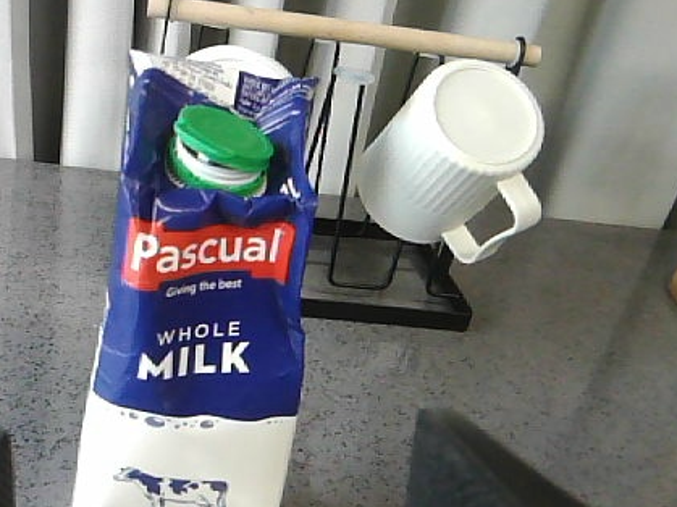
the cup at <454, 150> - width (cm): 10.0
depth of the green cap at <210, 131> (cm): 22.8
